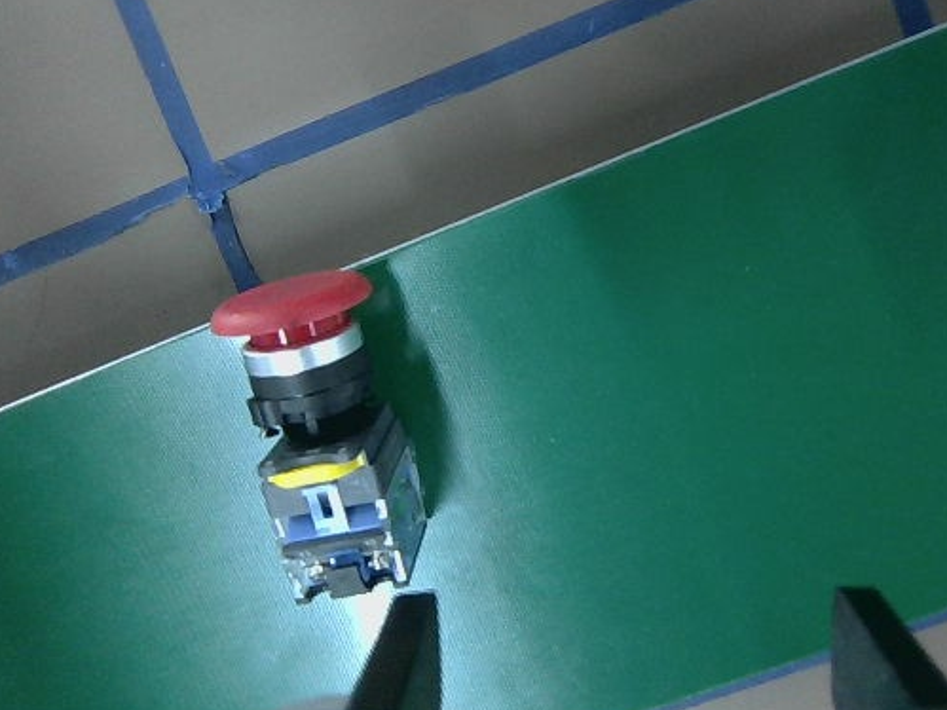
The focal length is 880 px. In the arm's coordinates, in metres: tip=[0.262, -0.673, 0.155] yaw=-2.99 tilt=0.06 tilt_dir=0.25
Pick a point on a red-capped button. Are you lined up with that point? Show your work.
Red-capped button: pixel (295, 310)
Where the gripper would land: (629, 492)
Gap right in the picture ≈ -0.082 m
Gap up in the picture ≈ 0.054 m
Picture right, in the arm's axes = (cos(yaw), sin(yaw)) = (cos(-2.99), sin(-2.99)) = (-0.989, -0.151)
Picture up, in the arm's axes = (-sin(yaw), cos(yaw)) = (0.151, -0.989)
Move = gap right × picture right + gap up × picture up = -0.082 × (-0.989, -0.151) + 0.054 × (0.151, -0.989) = (0.089, -0.041) m
Goal = tip + move = (0.262, -0.673) + (0.089, -0.041) = (0.351, -0.714) m
Distance to move = √(0.089² + (-0.041)²) = 0.098 m
Lined up (within 0.02 m)? 0.098 ≥ 0.02, so no
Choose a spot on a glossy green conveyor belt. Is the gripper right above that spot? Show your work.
Glossy green conveyor belt: pixel (839, 336)
Where the gripper would land: (629, 492)
Gap right in the picture ≈ 0.056 m
Gap up in the picture ≈ 0.043 m
Picture right, in the arm's axes = (cos(yaw), sin(yaw)) = (cos(-2.99), sin(-2.99)) = (-0.989, -0.151)
Picture up, in the arm's axes = (-sin(yaw), cos(yaw)) = (0.151, -0.989)
Move = gap right × picture right + gap up × picture up = 0.056 × (-0.989, -0.151) + 0.043 × (0.151, -0.989) = (-0.049, -0.051) m
Goal = tip + move = (0.262, -0.673) + (-0.049, -0.051) = (0.213, -0.724) m
Distance to move = √((-0.049)² + (-0.051)²) = 0.071 m
Lined up (within 0.02 m)? 0.071 ≥ 0.02, so no
